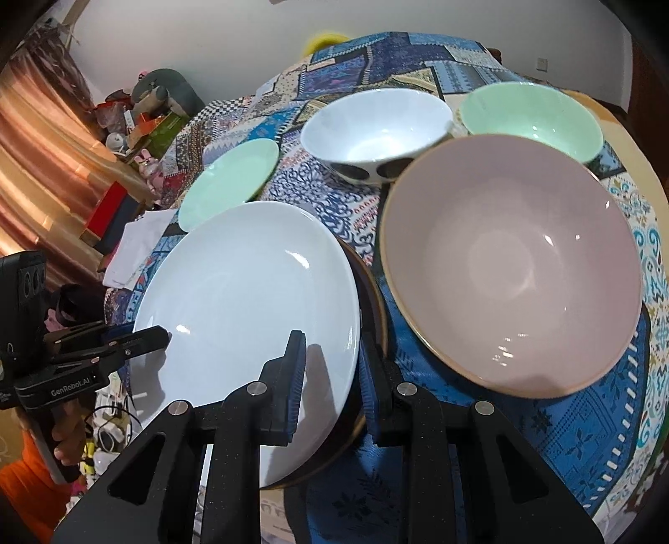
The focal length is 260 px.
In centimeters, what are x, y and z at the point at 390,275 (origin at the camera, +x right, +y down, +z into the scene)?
(2.8, -0.1, 11.5)

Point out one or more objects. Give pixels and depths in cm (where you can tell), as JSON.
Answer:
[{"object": "big pink bowl", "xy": [514, 268], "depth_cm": 13.2}, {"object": "dark brown plate", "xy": [372, 301], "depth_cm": 14.2}, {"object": "green bowl", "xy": [531, 117]}, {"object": "large white plate", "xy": [247, 293], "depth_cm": 17.3}, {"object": "pale green plate", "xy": [230, 182], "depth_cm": 35.1}]

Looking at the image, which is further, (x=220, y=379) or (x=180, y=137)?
(x=180, y=137)

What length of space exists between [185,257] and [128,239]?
773 millimetres

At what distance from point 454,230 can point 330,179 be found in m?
0.14

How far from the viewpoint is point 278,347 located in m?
0.15

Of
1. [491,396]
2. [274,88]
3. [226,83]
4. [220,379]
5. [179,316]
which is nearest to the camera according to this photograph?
[491,396]

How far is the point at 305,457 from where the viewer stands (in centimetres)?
9.5

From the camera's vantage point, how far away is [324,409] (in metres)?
0.10

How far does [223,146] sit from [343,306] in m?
0.61

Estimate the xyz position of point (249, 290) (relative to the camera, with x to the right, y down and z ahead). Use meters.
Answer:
(-0.053, 0.008, 0.173)

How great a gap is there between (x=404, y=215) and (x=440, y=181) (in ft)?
0.12

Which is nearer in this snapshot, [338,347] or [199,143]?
[338,347]

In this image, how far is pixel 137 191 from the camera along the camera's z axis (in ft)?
4.37

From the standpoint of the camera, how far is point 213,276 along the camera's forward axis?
0.19 meters

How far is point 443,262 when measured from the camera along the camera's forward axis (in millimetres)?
143

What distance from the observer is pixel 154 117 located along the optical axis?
45.53 inches

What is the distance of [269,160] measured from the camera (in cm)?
32.1
